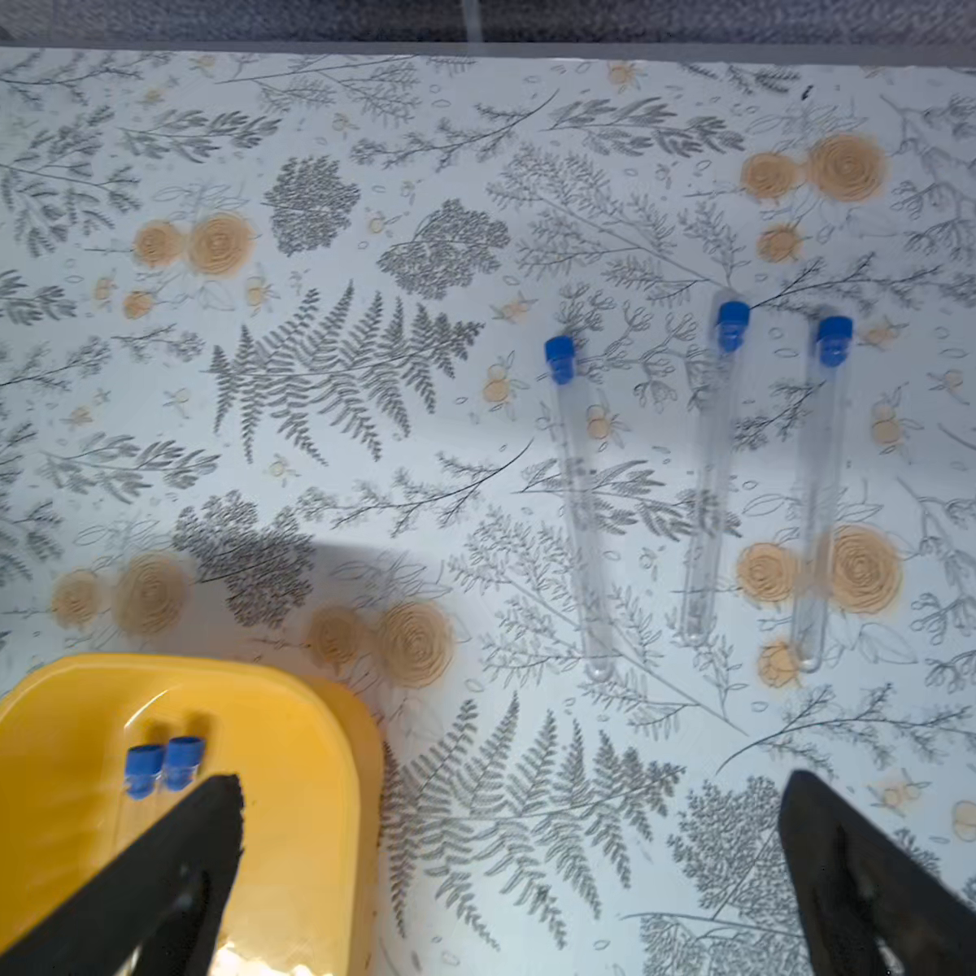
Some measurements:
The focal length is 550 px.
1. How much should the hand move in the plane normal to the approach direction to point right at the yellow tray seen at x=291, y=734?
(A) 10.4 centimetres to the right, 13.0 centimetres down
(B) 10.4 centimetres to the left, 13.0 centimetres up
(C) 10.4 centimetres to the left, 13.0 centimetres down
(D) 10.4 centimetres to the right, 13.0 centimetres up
(C)
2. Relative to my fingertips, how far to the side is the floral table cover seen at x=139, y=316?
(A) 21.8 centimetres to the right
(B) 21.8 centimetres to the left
(B)
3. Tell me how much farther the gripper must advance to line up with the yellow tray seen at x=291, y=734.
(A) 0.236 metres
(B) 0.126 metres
(B)
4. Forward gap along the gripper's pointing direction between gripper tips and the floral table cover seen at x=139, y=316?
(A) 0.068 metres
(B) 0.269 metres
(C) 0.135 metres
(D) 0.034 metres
(B)
